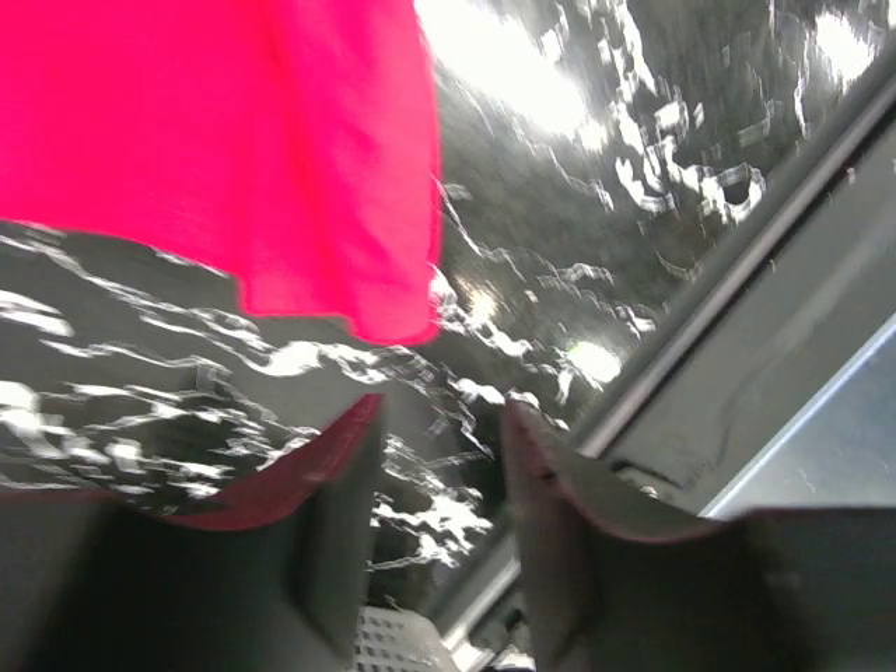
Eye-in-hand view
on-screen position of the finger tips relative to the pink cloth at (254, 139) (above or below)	below
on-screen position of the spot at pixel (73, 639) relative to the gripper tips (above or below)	below
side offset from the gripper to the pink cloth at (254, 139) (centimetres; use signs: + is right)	-7.9
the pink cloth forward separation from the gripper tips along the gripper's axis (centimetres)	12.3
